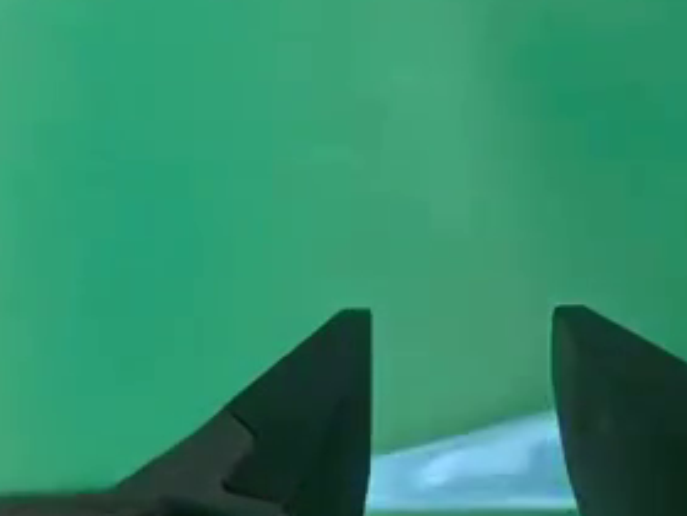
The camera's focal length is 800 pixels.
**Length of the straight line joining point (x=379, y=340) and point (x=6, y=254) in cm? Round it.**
13 cm

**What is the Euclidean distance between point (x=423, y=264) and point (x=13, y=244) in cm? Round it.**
13 cm

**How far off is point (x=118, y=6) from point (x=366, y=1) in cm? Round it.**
9 cm

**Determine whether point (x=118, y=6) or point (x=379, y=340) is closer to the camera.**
point (x=379, y=340)

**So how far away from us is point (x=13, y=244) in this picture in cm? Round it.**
25 cm

